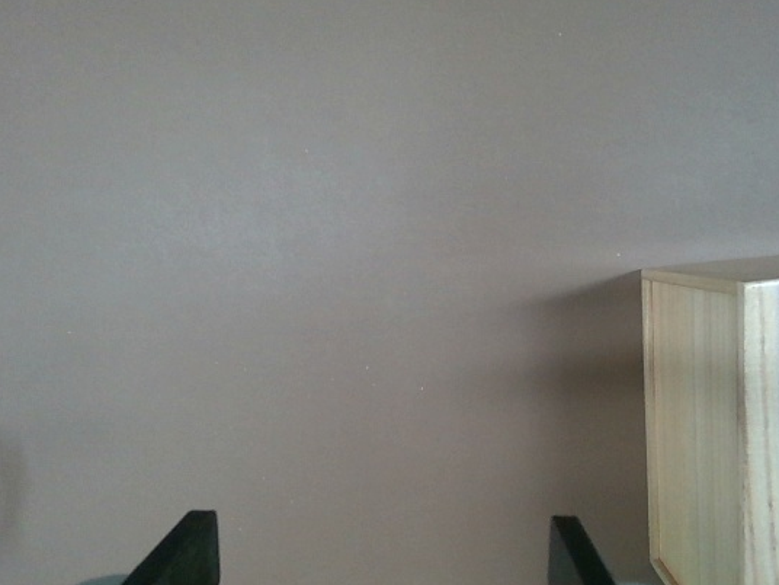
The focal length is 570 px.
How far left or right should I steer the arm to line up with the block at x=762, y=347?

25.9 centimeters right

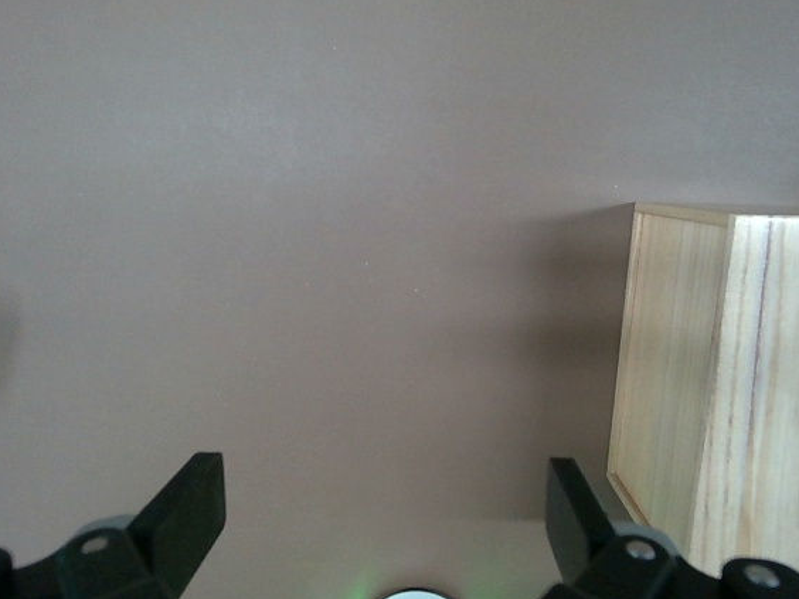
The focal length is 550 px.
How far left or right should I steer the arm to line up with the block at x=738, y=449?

27.8 centimeters right

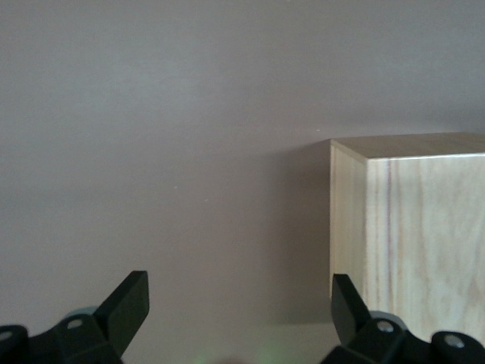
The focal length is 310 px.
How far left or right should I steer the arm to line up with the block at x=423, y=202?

22.5 centimeters right

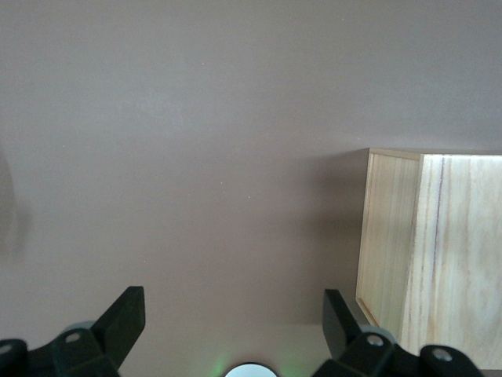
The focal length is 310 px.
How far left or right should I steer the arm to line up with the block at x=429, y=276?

27.7 centimeters right

